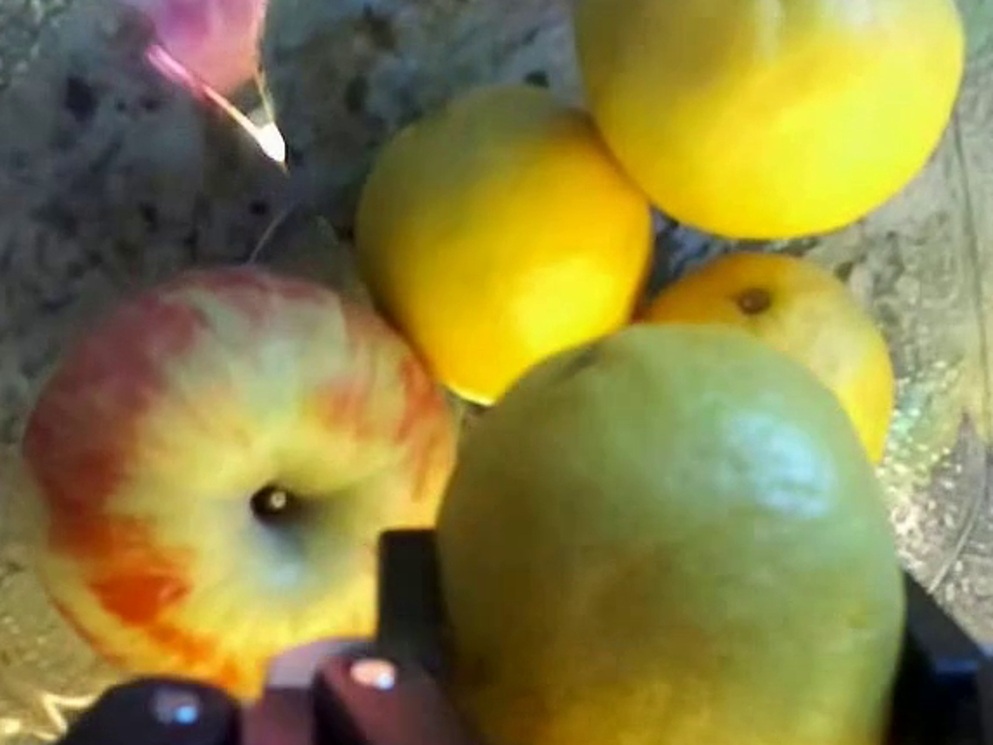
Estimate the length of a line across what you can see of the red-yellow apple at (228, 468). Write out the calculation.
True size ~ 7.8 cm
Endpoints: (111, 662), (337, 289)
Size in the image = sqrt((337 - 111)**2 + (662 - 289)**2) = 436 px
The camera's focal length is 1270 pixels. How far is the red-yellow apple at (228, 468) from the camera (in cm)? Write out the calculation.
Distance = focal length * true size / size in the image = 1270 * 7.8 / 436 = 22.7 cm
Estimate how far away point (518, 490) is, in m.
0.143
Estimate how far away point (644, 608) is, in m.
0.133
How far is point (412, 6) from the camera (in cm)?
27.2
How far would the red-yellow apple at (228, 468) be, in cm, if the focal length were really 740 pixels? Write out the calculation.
Distance = focal length * true size / size in the image = 740 * 7.8 / 436 = 13.2 cm
